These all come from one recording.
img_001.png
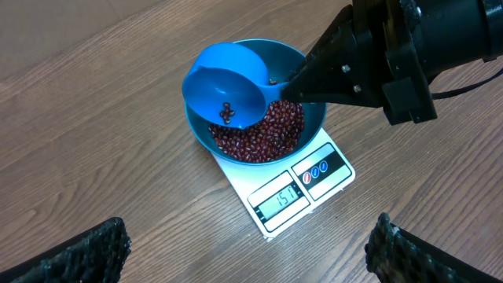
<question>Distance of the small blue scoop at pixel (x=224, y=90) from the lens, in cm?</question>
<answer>26.6</answer>
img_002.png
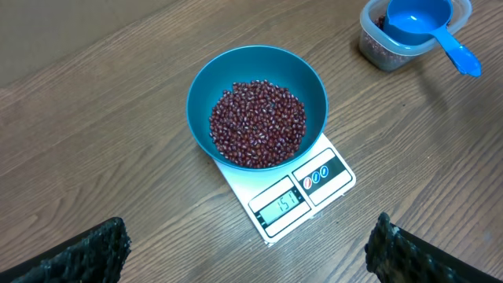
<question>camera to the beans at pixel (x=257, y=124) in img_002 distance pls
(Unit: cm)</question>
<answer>34.3</answer>
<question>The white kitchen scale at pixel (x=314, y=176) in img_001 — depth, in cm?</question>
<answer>34.9</answer>
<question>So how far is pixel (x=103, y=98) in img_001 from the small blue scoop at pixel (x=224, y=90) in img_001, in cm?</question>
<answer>27.5</answer>
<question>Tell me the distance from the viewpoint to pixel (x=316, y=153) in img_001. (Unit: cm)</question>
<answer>35.8</answer>
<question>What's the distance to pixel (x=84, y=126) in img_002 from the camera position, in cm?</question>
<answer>41.5</answer>
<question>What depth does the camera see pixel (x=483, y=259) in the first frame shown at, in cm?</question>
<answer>32.4</answer>
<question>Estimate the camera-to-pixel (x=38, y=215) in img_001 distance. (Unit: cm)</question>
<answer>36.0</answer>
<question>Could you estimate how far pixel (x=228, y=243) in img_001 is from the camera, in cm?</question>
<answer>33.9</answer>
